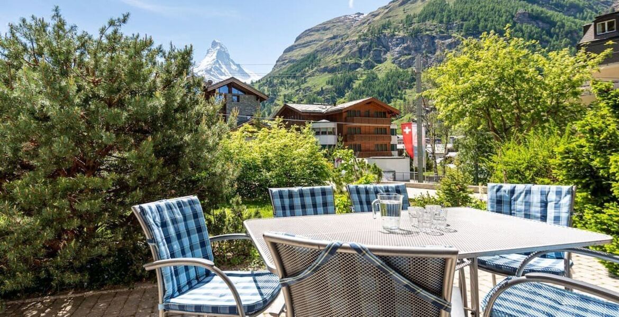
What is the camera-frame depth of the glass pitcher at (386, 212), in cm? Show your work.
Edges: (387, 192), (387, 231)
Real size parallel to the image plane ~ 21.8 cm
Apparent size = 231 - 192 = 39 px
Focal length ~ 340 px
Distance from the camera = focal length * real size / apparent size = 340 * 21.8 / 39 = 190.1 cm
